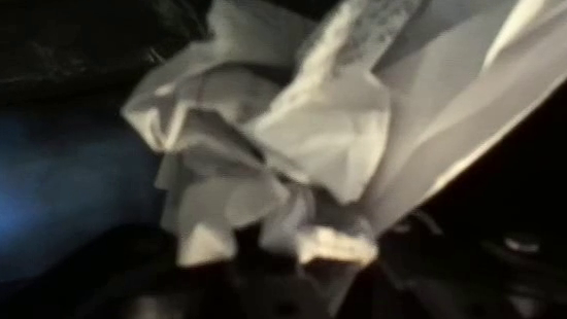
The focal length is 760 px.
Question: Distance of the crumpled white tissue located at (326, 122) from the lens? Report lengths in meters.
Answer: 0.124 m or so.

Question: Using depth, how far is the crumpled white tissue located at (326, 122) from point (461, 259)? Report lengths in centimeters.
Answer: Looks like 2.9 cm.

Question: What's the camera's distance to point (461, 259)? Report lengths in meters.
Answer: Close to 0.126 m.

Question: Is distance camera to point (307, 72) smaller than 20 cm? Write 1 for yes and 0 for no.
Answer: 1

